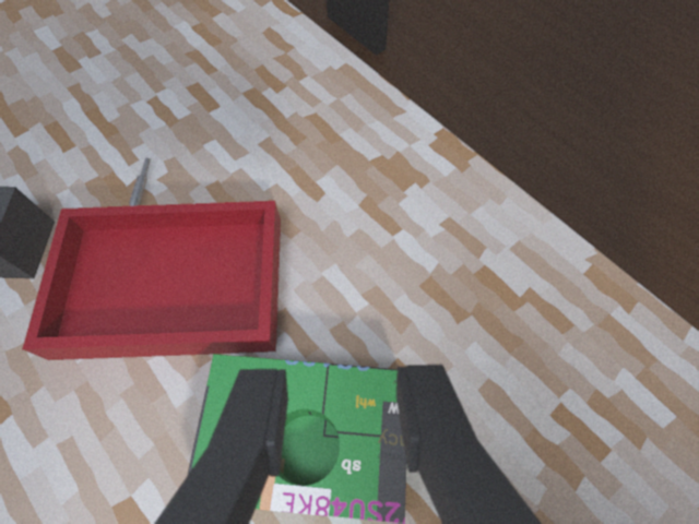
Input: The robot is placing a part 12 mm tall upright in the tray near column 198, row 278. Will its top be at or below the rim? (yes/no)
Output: yes
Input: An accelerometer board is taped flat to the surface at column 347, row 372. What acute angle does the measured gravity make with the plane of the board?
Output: around 90 deg
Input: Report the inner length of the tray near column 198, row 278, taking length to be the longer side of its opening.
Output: around 130 mm
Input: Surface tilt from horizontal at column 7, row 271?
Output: around 90 deg
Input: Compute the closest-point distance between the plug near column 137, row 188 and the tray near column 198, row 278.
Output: around 11 mm
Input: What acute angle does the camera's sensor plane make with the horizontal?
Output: around 26 deg
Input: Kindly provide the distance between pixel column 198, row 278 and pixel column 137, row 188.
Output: around 91 mm
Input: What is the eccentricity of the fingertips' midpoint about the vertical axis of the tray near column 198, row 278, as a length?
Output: around 156 mm
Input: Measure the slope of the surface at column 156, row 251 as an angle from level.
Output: around 0 deg
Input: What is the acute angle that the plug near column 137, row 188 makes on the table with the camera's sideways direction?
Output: around 87 deg
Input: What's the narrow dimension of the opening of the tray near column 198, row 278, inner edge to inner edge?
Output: around 83 mm
